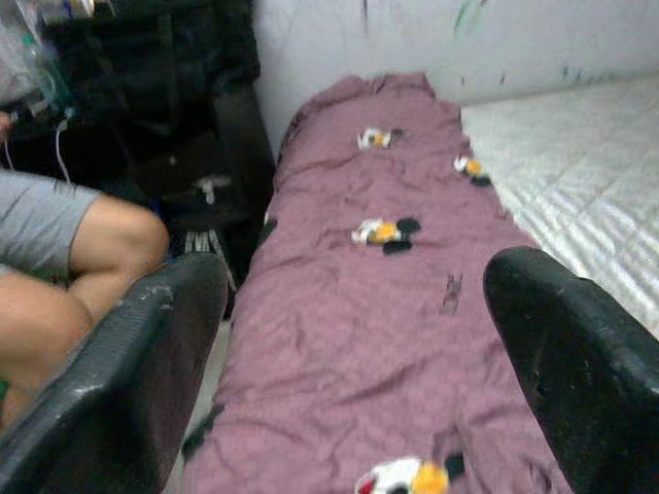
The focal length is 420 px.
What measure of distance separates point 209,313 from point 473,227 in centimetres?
70.7

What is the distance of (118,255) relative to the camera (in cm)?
86.0

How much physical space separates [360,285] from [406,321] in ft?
0.378

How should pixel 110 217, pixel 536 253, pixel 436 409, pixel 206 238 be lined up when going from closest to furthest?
pixel 536 253 → pixel 436 409 → pixel 110 217 → pixel 206 238

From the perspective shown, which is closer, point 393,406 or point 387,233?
point 393,406

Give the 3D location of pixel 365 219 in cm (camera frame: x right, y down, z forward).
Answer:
(6.8, -5.5, 83.3)

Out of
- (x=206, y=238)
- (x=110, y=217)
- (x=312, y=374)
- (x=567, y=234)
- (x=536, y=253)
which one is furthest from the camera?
(x=206, y=238)

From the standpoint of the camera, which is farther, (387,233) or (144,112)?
(144,112)

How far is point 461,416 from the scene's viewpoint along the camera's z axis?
1.359 feet

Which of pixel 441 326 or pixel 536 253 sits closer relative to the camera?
pixel 536 253

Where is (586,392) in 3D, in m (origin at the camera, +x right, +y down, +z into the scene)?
(0.039, 0.022, 0.064)

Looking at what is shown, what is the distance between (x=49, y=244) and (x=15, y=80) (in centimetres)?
60.4

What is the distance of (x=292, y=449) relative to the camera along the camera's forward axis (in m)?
0.454

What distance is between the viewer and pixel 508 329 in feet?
0.296

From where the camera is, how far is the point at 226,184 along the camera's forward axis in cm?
116.8

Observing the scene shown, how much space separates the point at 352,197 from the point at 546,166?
1.421ft

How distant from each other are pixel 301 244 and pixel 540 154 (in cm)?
60.2

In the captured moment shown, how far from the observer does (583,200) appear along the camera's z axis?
0.781 metres

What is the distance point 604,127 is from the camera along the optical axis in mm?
1027

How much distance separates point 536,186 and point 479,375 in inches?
20.76

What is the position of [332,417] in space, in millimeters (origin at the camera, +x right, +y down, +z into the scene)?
(2, 193, 474)

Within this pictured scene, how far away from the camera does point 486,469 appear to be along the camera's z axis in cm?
35.1

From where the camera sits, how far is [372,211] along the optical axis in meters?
0.850
